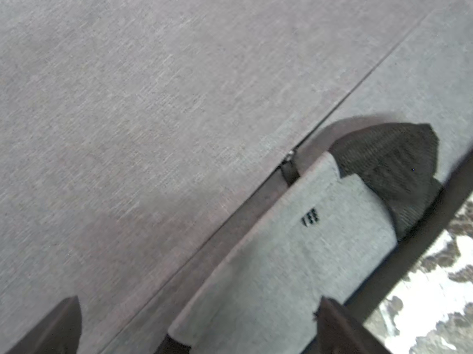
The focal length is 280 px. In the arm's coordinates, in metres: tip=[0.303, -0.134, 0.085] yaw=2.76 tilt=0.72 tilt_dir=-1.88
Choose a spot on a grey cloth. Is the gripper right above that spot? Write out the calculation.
Grey cloth: at (245, 324)
Spot straight below the gripper: (202, 290)
Gap right in the image ≈ 0.021 m
Gap up in the image ≈ -0.017 m
Image right, in the arm's axes = (cos(yaw), sin(yaw)) = (cos(2.76), sin(2.76)) = (-0.928, 0.372)
Image up, in the arm's axes = (-sin(yaw), cos(yaw)) = (-0.372, -0.928)
Move = gap right * image right + gap up * image up = 0.021 * (-0.928, 0.372) + (-0.017) * (-0.372, -0.928) = (-0.013, 0.024) m
New position = tip + move = (0.303, -0.134) + (-0.013, 0.024) = (0.290, -0.110) m
Distance to move = sqrt((-0.013)^2 + 0.024^2) = 0.027 m
Lined up (within 0.02 m)? 0.027 >= 0.02, so no
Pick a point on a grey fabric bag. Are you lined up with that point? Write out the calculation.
Grey fabric bag: at (51, 153)
Spot straight below the gripper: (202, 290)
Gap right in the image ≈ -0.083 m
Gap up in the image ≈ 0.064 m
Image right, in the arm's axes = (cos(yaw), sin(yaw)) = (cos(2.76), sin(2.76)) = (-0.928, 0.372)
Image up, in the arm's axes = (-sin(yaw), cos(yaw)) = (-0.372, -0.928)
Move = gap right * image right + gap up * image up = -0.083 * (-0.928, 0.372) + 0.064 * (-0.372, -0.928) = (0.053, -0.090) m
New position = tip + move = (0.303, -0.134) + (0.053, -0.090) = (0.356, -0.224) m
Distance to move = sqrt(0.053^2 + (-0.090)^2) = 0.104 m
Lined up (within 0.02 m)? 0.104 >= 0.02, so no
